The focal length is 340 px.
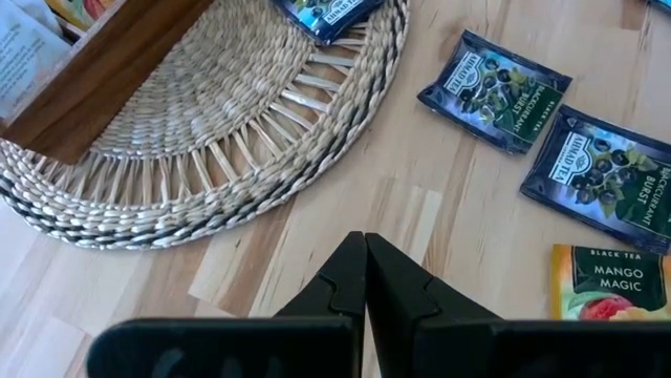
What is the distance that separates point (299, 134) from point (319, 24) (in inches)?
3.31

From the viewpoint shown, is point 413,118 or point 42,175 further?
point 42,175

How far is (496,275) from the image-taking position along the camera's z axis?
0.610ft

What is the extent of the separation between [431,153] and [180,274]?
6.91 inches

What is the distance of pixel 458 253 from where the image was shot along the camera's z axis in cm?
19.3

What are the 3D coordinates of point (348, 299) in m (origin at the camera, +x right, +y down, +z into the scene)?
(0.002, 0.020, 0.064)

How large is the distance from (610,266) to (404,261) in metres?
0.157

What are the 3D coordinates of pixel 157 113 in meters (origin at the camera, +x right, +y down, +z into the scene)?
(-0.134, -0.058, 0.251)

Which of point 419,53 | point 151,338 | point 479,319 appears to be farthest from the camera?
point 419,53

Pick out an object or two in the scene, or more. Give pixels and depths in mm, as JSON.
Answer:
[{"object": "tea packets", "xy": [495, 76], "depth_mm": 218}]

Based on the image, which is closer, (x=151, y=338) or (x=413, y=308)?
(x=151, y=338)

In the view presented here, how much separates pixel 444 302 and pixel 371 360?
138 mm

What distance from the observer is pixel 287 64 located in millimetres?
245

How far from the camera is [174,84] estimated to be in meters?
0.256

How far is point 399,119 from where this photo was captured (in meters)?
0.223

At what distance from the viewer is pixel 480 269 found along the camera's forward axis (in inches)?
7.41

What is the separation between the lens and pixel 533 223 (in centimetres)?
19.1

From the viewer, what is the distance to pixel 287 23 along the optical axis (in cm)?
25.7
